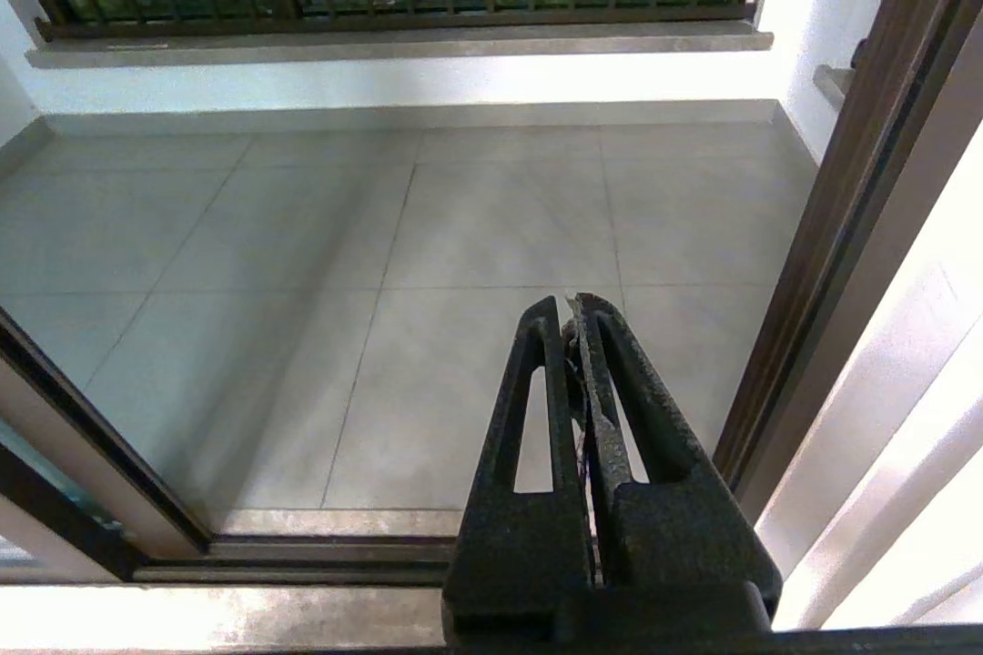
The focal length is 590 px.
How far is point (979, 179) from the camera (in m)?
0.377
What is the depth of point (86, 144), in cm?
198.7
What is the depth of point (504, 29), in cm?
191.5
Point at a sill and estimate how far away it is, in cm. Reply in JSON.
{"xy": [720, 35], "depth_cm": 186.8}
